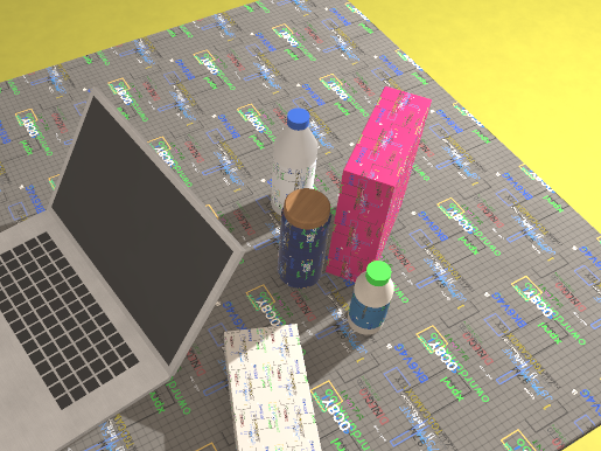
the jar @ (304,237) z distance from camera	0.87m
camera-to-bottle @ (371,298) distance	0.86m
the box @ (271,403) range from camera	0.79m
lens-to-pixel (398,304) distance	0.96m
